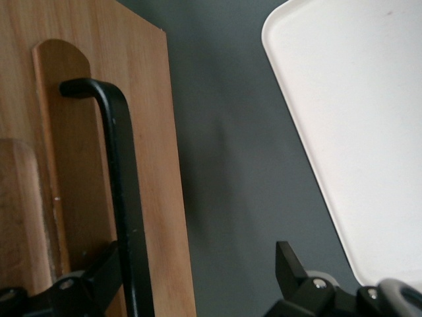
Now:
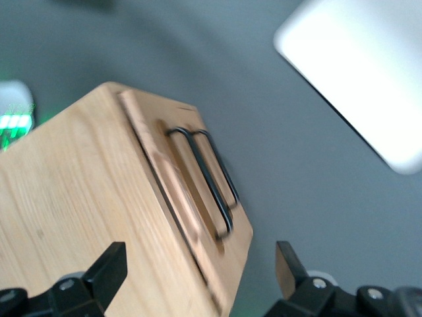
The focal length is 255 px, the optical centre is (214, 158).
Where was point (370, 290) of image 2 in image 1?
on the gripper
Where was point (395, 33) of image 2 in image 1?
out of view
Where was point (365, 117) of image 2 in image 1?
[356, 185]
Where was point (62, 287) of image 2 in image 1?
on the gripper
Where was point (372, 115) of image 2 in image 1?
[367, 187]
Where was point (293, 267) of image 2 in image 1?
on the gripper
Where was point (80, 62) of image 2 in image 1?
out of view
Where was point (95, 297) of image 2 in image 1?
on the gripper
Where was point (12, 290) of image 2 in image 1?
on the gripper
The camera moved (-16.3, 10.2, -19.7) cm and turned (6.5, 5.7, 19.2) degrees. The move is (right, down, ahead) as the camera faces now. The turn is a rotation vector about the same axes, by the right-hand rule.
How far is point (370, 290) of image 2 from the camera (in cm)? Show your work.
In image 1: it moves with the camera, so can't triangulate
Estimated depth ≈ 8.9 cm
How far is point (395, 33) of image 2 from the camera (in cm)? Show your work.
In image 1: out of view, so can't triangulate
Estimated depth ≈ 50.1 cm
